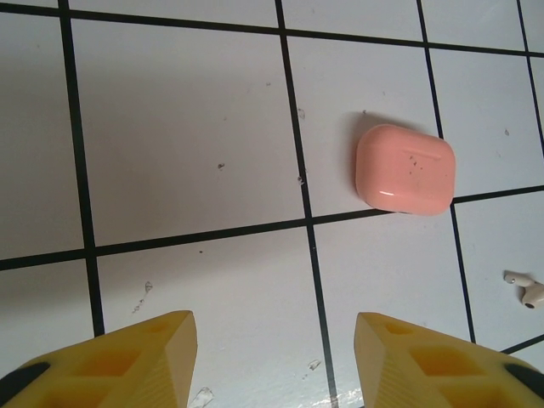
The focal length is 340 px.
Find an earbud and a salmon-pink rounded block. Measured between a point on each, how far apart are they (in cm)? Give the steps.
Earbud: pixel (533, 297), depth ≈ 21.4 cm
Salmon-pink rounded block: pixel (405, 172), depth ≈ 17.0 cm
Gap in the image plane ≈ 12.6 cm
Depth gap = 21.4 − 17.0 = 4.4 cm
Straight-line distance = √(gap in the image plane² + depth gap²) = √(12.6² + 4.4²) = 13.3 cm
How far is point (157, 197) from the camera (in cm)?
14.6
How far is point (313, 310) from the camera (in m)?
0.17
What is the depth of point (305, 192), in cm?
17.2
